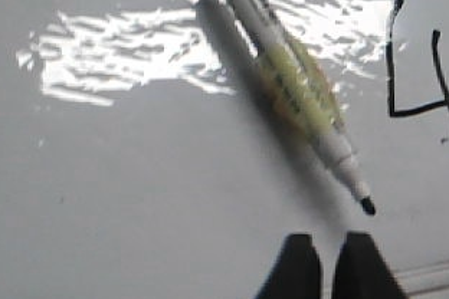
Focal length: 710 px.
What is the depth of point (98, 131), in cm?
28.0
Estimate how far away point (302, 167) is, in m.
0.303
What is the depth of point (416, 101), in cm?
33.7
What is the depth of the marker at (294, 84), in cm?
30.0
